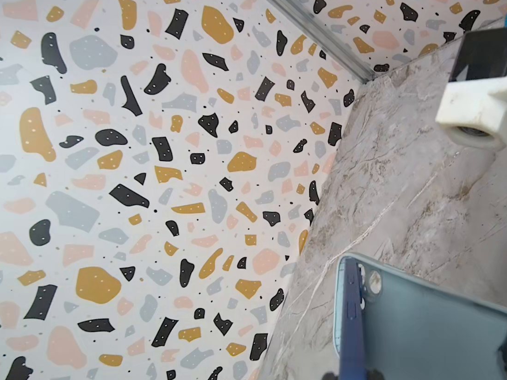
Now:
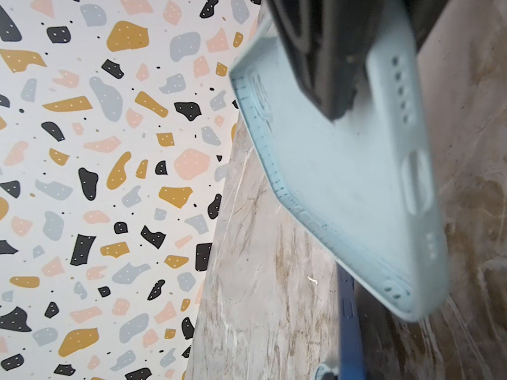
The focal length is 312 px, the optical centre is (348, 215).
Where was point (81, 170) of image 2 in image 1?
[183, 261]
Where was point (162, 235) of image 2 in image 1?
[229, 323]
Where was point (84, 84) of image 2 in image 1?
[204, 194]
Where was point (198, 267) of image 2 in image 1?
[252, 356]
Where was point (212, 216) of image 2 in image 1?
[272, 308]
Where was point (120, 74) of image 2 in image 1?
[230, 188]
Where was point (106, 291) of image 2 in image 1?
[172, 374]
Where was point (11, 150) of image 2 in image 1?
[138, 241]
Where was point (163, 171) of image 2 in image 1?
[243, 266]
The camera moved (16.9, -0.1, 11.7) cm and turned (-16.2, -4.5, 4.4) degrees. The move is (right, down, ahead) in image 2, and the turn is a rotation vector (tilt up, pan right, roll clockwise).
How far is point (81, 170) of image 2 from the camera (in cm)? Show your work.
Match in image 1: (183, 261)
Lens distortion: small
With the camera's turn undone = (183, 261) rotated by (16.2, 4.5, -4.4) degrees = (215, 183)
Parallax in x = 215 - 81 = 134 px
Pixels from centre = 215 - 348 = -133 px
Depth = (focal length * move right - pixels from centre * move ahead) / parallax = (312 * 16.9 - (-133) * 11.7) / 134 = (5272.8 - (-1556.1)) / 134 = 6828.9 / 134 = 51.0 cm
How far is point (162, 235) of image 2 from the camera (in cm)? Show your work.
Match in image 1: (229, 323)
Lens distortion: small, but non-square pixels can throw off triangulation
Depth by eye ≈ 59.6 cm
